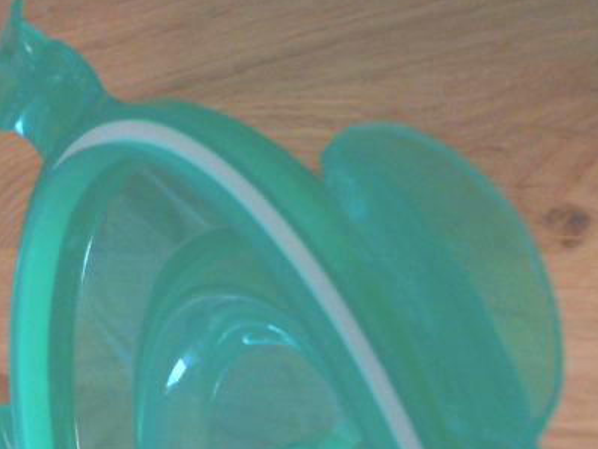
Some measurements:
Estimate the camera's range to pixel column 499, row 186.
Looks like 24.9 cm.
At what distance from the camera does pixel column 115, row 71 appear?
Somewhere near 33.8 cm.
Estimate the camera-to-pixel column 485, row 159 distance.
25.1 cm, roughly.
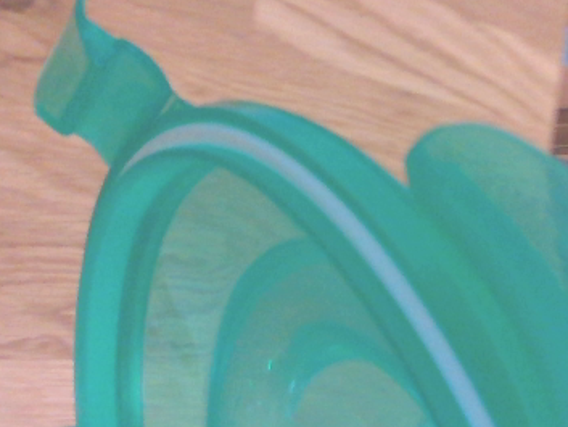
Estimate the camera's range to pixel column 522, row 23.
Looks like 65.9 cm.
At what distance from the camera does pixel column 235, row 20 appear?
Somewhere near 50.1 cm.
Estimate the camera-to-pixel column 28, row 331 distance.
43.1 cm, roughly.
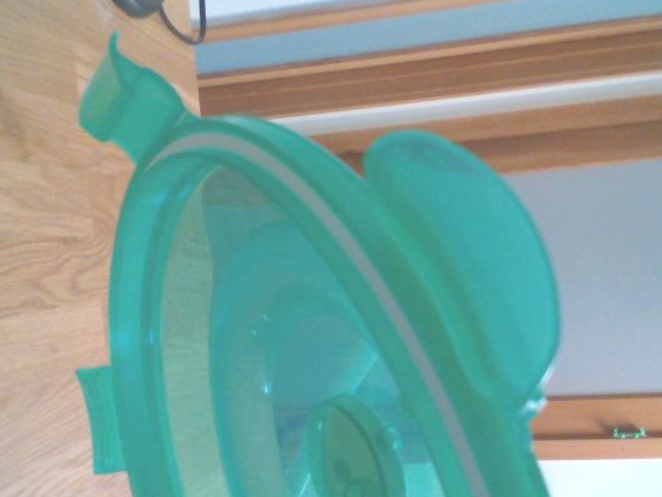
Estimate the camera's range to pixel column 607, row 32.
Looks like 188.9 cm.
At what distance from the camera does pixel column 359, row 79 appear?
Somewhere near 214.4 cm.
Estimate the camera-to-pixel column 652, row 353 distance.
238.8 cm, roughly.
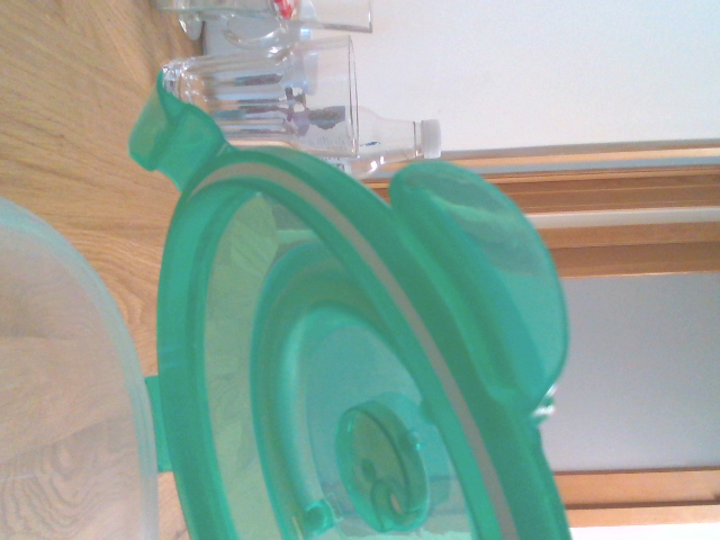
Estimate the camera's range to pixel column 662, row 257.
Looks like 248.9 cm.
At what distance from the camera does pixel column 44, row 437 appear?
Somewhere near 31.6 cm.
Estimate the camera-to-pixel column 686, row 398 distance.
255.3 cm, roughly.
